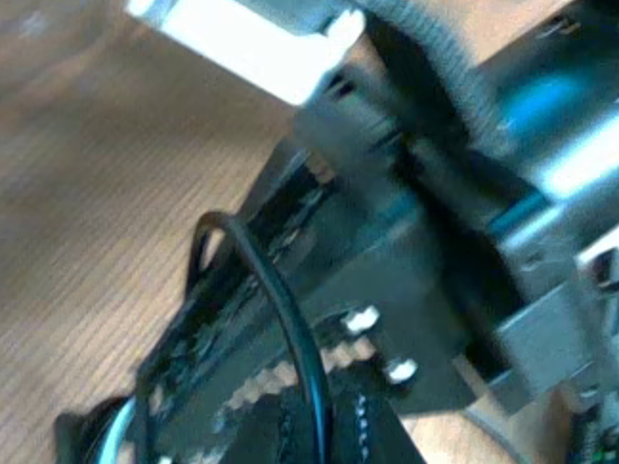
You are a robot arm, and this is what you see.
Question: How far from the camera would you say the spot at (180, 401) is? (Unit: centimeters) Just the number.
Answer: 15

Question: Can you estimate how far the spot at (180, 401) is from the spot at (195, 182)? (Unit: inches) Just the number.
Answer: 9

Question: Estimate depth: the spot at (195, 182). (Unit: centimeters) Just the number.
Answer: 37

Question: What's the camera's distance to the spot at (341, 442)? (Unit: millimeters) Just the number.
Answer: 86

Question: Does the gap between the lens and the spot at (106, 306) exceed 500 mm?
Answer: Nope

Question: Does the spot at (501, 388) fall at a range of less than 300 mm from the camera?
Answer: Yep

